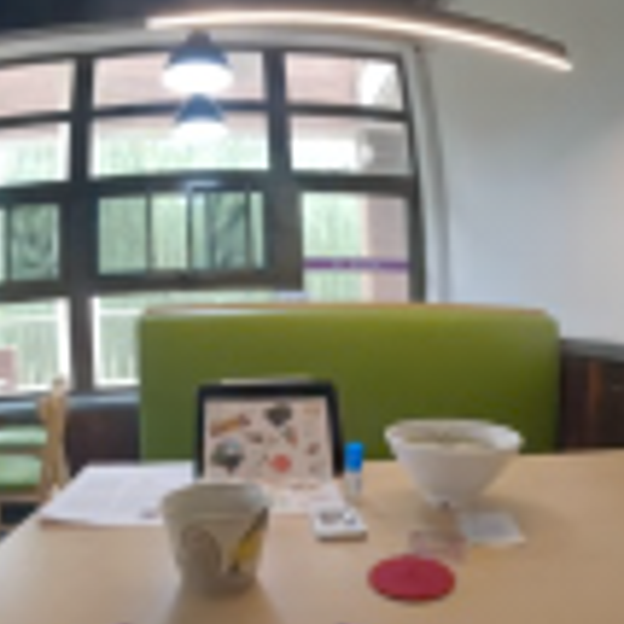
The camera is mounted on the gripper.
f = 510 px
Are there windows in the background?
Yes, there are large windows behind the seating.
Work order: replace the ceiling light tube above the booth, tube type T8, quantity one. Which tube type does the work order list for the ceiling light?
Type T8
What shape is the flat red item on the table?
Round, like a disc.
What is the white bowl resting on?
The white bowl is on the wooden table.
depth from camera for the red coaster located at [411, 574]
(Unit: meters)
approx. 0.46 m
